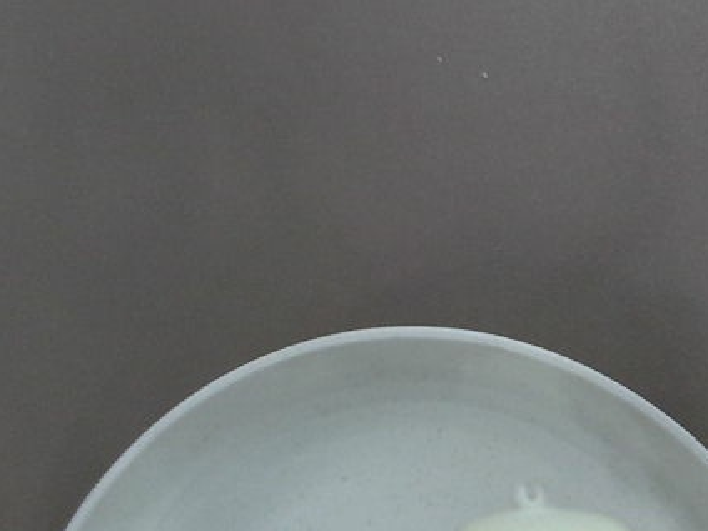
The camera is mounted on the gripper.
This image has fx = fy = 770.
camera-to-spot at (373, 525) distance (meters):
0.209
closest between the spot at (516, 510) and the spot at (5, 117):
spot at (516, 510)
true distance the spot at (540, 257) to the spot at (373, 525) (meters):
0.086
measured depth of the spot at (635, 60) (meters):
0.220
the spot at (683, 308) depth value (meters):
0.208
